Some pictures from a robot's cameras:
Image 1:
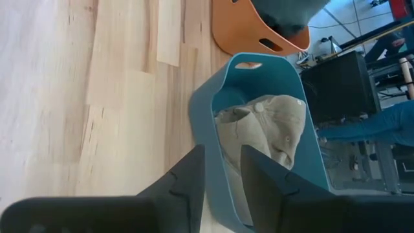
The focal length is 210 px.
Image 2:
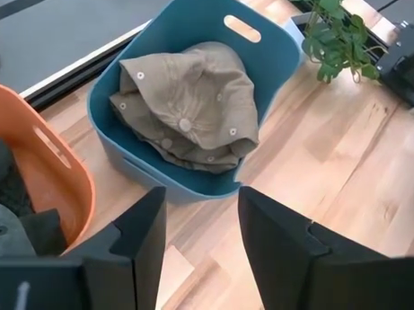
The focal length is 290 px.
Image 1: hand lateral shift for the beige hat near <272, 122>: right by 3.7 inches
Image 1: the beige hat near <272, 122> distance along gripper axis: 8.5 inches
